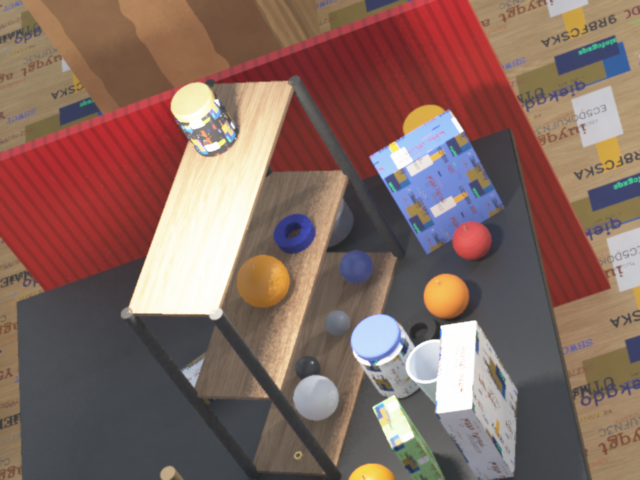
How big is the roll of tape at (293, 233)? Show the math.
Actual size ≈ 6.4 cm
Endpoints: (278, 244), (311, 222)
Size in the image = sqrt((311 - 278)^2 + (244 - 222)^2) = 40 px
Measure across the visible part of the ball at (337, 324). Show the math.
Actual size ≈ 4.2 cm
Endpoints: (337, 310), (337, 335)
Size in the image = 335 - 310 = 25 px
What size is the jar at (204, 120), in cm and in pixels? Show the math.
Actual size ≈ 11.7 cm
Endpoints: (183, 88), (225, 151)
Size in the image = sqrt((225 - 183)^2 + (151 - 88)^2) = 76 px
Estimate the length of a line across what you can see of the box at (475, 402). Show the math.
Actual size ≈ 23.0 cm
Endpoints: (473, 472), (479, 326)
Size in the image = sqrt((479 - 473)^2 + (472 - 326)^2) = 146 px
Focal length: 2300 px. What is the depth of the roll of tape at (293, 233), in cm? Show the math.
Distance = focal length * actual size / size in the image = 2300 * 6.4 / 40 = 368.0 cm
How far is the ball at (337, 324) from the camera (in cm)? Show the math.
Distance = focal length * actual size / size in the image = 2300 * 4.2 / 25 = 386.4 cm
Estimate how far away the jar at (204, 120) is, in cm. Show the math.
Distance = focal length * actual size / size in the image = 2300 * 11.7 / 76 = 354.1 cm
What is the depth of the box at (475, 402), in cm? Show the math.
Distance = focal length * actual size / size in the image = 2300 * 23.0 / 146 = 362.3 cm
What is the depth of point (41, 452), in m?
3.966
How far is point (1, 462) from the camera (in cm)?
492.6
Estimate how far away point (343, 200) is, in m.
3.980
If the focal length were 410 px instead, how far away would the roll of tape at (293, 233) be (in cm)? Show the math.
Distance = focal length * actual size / size in the image = 410 * 6.4 / 40 = 65.6 cm
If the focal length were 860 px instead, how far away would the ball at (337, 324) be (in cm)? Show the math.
Distance = focal length * actual size / size in the image = 860 * 4.2 / 25 = 144.5 cm
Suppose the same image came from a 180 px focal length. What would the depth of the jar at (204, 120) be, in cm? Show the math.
Distance = focal length * actual size / size in the image = 180 * 11.7 / 76 = 27.7 cm
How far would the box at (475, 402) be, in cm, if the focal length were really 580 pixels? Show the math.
Distance = focal length * actual size / size in the image = 580 * 23.0 / 146 = 91.4 cm
